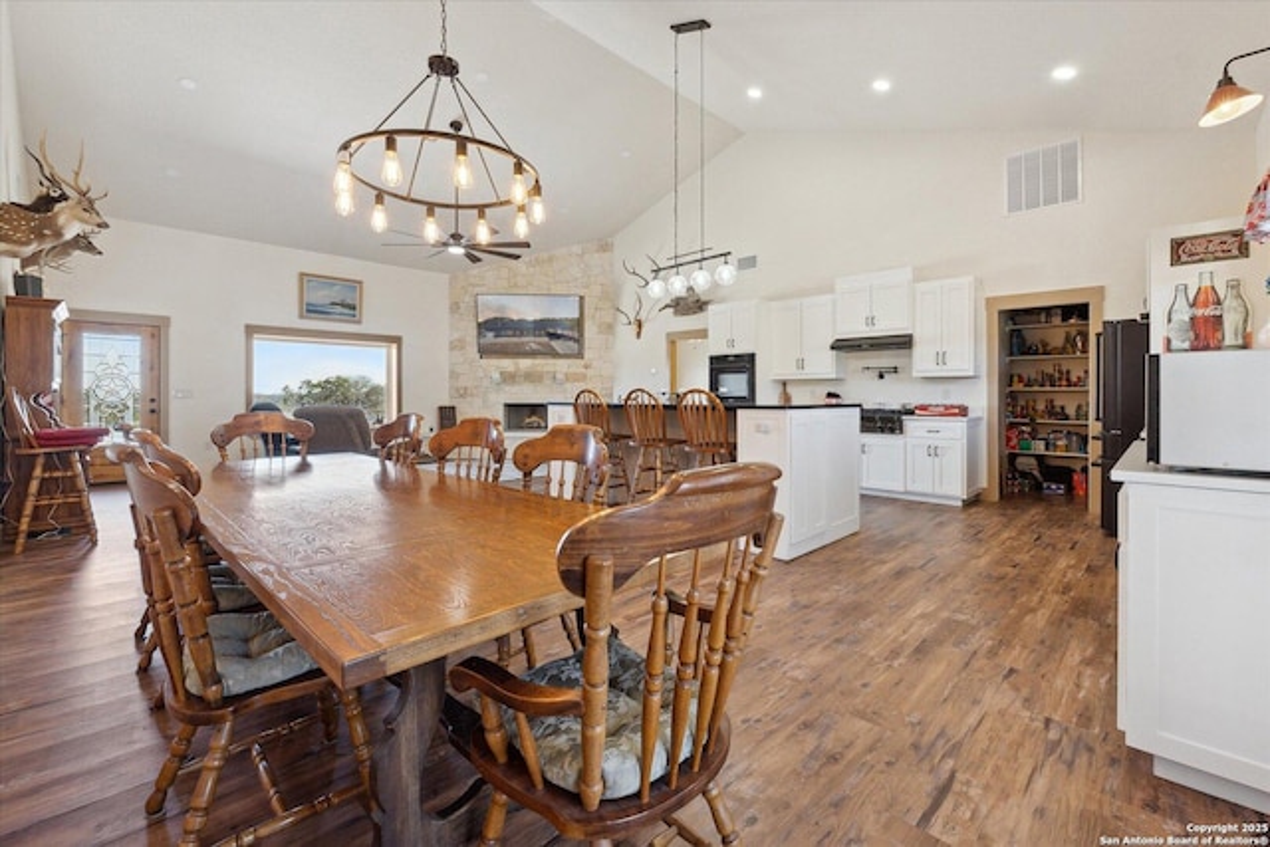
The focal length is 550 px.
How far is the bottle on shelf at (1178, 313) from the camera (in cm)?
201.8
